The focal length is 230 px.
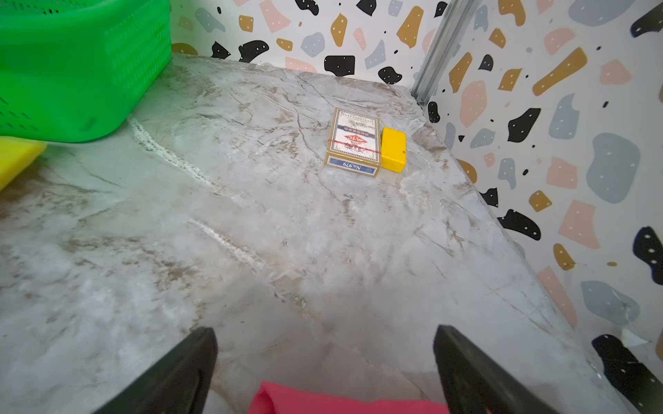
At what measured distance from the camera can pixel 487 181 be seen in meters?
0.341

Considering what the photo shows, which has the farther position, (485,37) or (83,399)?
(485,37)

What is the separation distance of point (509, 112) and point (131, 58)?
432 millimetres

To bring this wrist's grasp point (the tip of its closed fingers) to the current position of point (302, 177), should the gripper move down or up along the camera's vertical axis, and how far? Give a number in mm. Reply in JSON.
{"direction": "up", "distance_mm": 78}

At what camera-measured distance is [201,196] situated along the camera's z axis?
197 millimetres

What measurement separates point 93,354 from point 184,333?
0.141ft

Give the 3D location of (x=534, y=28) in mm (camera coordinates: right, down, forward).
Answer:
(255, -203, 285)

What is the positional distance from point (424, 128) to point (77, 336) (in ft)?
1.326

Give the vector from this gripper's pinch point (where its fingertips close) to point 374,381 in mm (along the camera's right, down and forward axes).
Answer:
(28, 49, 47)

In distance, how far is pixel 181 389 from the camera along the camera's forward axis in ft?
0.247

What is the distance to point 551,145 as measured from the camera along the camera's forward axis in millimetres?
266

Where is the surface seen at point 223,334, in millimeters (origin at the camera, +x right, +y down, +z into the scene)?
(-62, 73, 141)

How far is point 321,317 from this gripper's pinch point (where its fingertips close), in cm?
6.6

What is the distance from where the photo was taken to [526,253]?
291 mm

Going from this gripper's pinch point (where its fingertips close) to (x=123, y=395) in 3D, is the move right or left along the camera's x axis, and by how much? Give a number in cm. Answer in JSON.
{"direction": "left", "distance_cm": 5.4}

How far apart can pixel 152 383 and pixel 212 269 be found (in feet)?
0.337

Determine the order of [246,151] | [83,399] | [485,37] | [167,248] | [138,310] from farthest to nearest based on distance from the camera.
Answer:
1. [485,37]
2. [246,151]
3. [167,248]
4. [138,310]
5. [83,399]

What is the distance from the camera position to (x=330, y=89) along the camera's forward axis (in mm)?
365

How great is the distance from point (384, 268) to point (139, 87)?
0.288 m

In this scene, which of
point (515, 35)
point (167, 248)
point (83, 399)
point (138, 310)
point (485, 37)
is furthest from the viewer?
point (485, 37)

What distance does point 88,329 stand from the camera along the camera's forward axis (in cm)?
12.9

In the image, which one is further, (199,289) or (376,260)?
(376,260)

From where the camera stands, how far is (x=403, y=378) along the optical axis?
0.146 metres

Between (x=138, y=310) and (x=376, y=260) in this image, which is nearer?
(x=138, y=310)

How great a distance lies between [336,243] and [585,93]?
29.7 cm

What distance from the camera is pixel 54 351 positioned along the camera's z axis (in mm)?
121

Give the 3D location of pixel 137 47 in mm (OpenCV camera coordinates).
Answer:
(-175, -137, 215)
